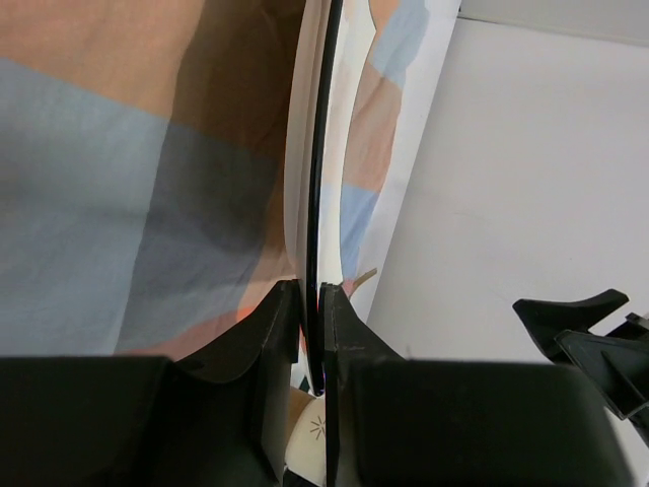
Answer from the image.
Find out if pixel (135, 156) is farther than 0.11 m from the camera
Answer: Yes.
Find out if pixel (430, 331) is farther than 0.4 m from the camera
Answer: Yes.
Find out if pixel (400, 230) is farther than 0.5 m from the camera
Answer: Yes.
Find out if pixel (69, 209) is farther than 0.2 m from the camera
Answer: No.
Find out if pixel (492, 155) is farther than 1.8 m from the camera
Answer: No.
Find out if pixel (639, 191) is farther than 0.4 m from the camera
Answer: Yes.
